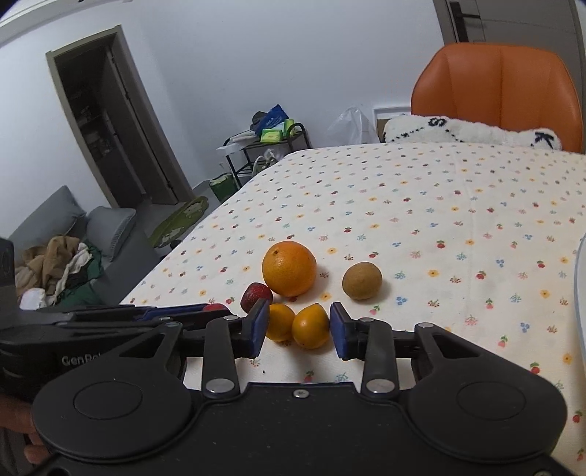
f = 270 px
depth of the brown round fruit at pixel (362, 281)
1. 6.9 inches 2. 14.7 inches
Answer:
1
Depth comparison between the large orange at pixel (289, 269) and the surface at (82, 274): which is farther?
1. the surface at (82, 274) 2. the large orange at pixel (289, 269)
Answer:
1
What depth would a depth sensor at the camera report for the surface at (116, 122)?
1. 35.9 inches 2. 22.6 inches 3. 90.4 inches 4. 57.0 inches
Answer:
3
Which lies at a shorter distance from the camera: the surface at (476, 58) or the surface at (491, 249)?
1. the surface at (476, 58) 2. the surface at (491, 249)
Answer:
2
